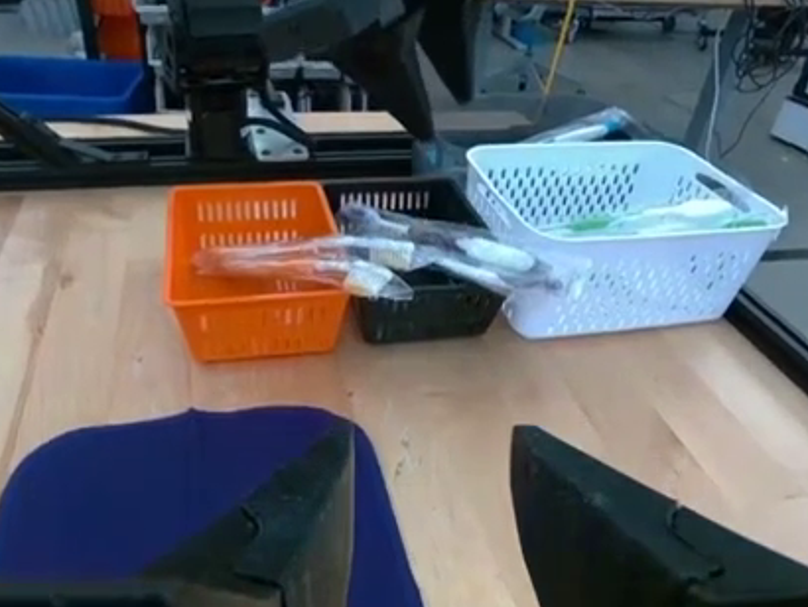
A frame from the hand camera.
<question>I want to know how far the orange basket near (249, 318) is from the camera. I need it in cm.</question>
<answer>About 37.8 cm</answer>
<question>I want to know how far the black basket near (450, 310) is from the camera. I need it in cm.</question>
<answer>About 41.0 cm</answer>
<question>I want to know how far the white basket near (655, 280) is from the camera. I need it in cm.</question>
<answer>About 42.5 cm</answer>
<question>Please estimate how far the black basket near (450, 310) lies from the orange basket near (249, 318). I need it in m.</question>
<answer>About 0.127 m</answer>
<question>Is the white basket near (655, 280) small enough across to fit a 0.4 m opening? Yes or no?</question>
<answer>Yes</answer>
